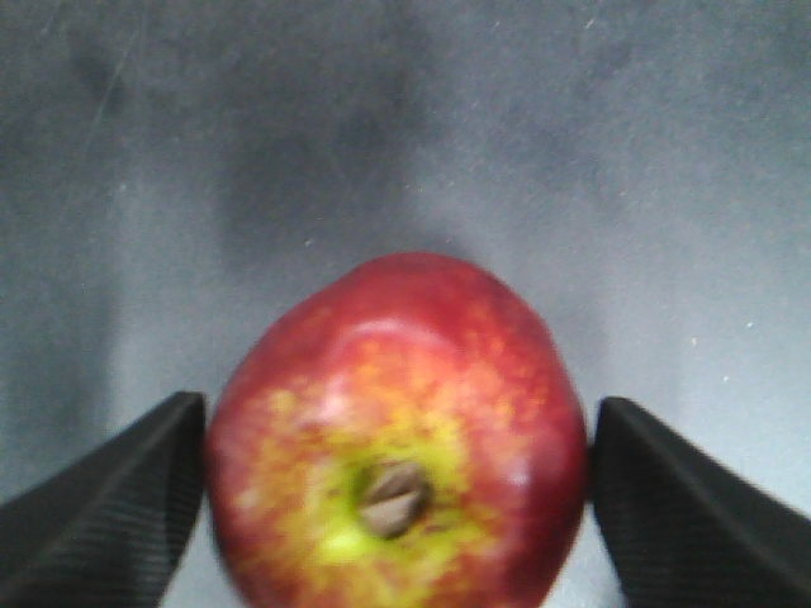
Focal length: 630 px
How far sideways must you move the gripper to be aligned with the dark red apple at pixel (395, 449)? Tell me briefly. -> Estimate: 0.002 m left.
